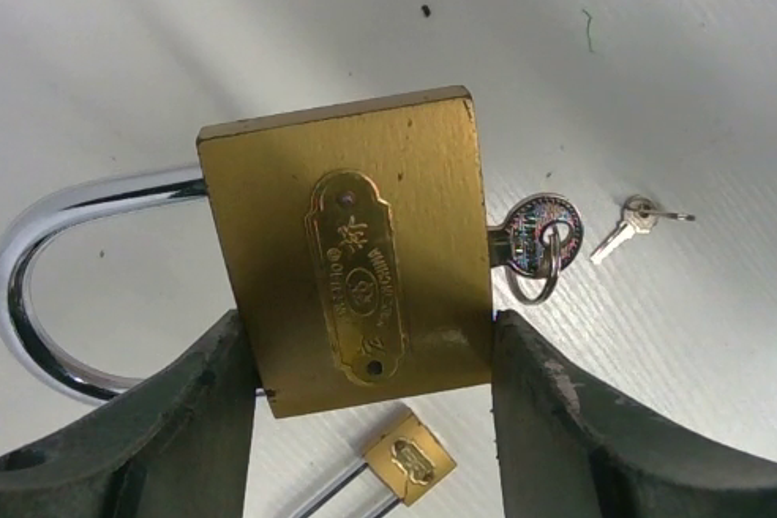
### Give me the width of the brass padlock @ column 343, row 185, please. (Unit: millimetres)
49 millimetres wide.

